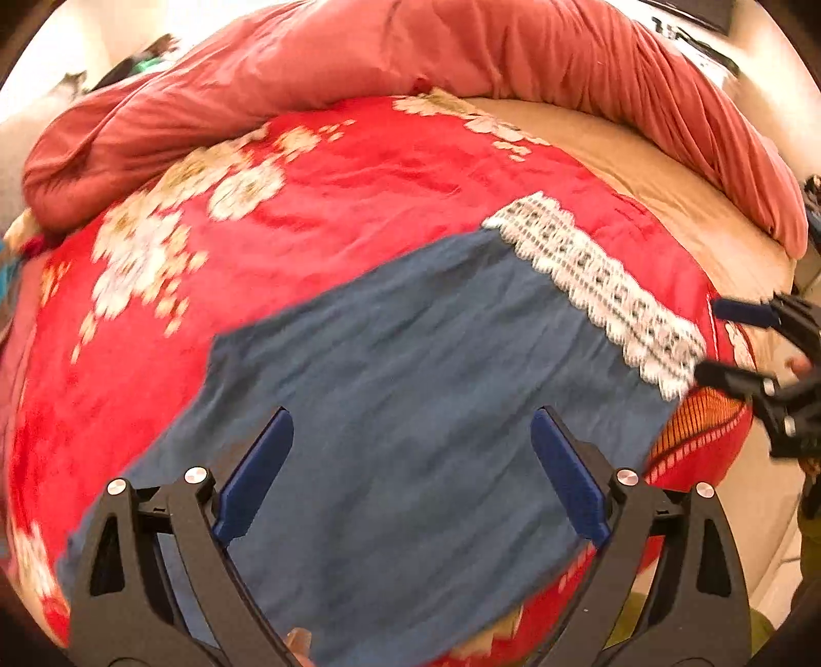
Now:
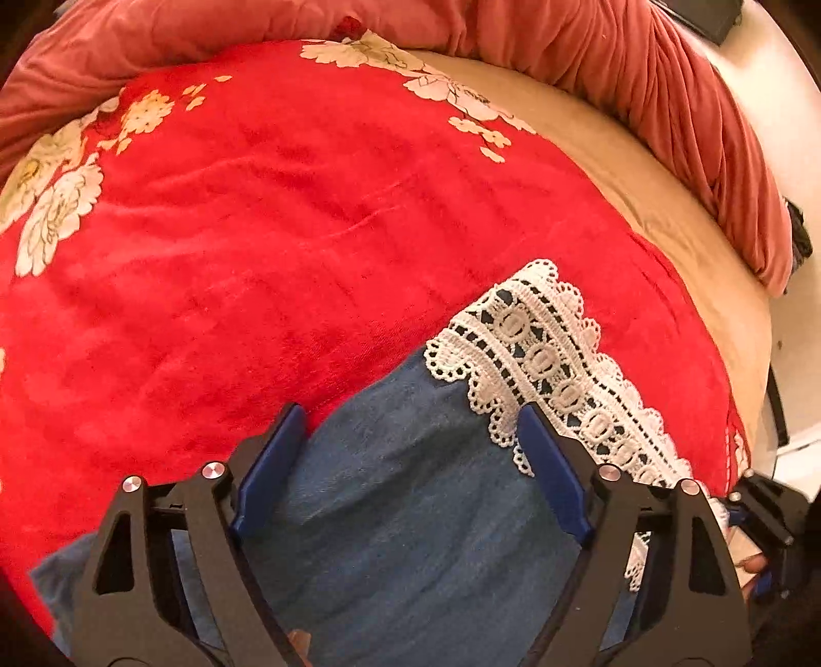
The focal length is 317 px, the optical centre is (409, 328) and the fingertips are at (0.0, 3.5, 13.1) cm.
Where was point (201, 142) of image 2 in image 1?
[348, 157]
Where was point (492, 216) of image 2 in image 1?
[517, 185]
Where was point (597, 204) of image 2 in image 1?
[587, 178]
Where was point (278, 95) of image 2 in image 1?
[390, 133]
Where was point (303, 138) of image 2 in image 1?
[413, 156]
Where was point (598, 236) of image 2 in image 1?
[583, 192]
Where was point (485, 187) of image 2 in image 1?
[514, 172]
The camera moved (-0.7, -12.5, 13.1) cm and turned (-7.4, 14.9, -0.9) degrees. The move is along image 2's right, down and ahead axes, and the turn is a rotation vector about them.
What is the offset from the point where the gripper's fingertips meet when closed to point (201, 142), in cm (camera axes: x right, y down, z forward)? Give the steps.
In image 1: (348, 157)
Lens distortion: too large to triangulate
Estimated depth ~ 15.6 cm
Right of the camera ~ -14.5 cm
Down from the camera ~ -12.9 cm
Offset = (right, down, depth) - fingertips = (-14.5, -12.9, 15.6) - (0.0, 3.5, 13.1) = (-14.5, -16.4, 2.5) cm
Between the fingers? no
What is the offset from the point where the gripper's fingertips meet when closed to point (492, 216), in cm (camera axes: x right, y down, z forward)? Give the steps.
In image 1: (517, 185)
Lens distortion: too large to triangulate
Estimated depth ~ 16.1 cm
Right of the camera ~ 4.5 cm
Down from the camera ~ -6.1 cm
Offset = (right, down, depth) - fingertips = (4.5, -6.1, 16.1) - (0.0, 3.5, 13.1) = (4.5, -9.6, 3.0) cm
Between the fingers? no
